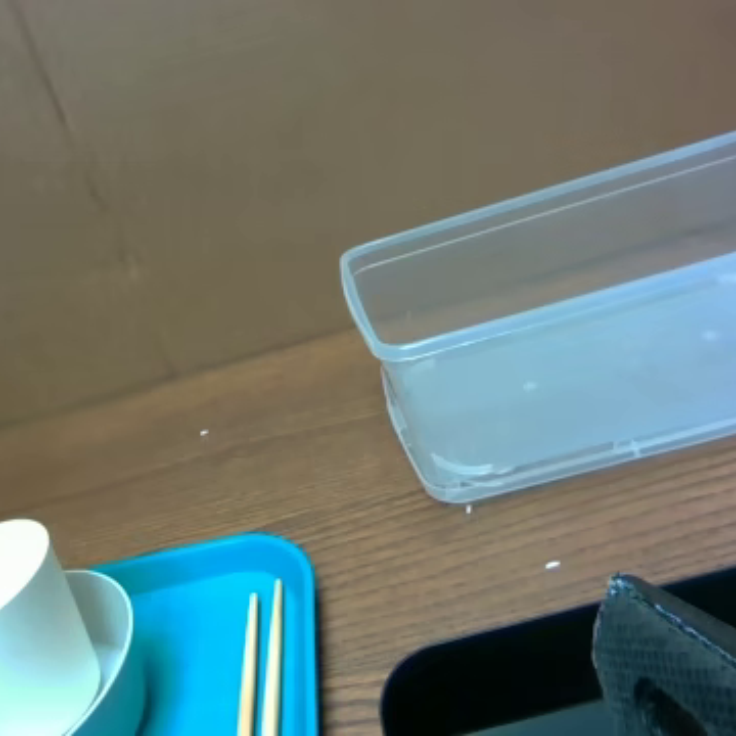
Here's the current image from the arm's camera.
- How close are the fingertips to the cup, distance-wise? A rough figure will do. Tell me briefly.
- Around 23 cm, I'd say.
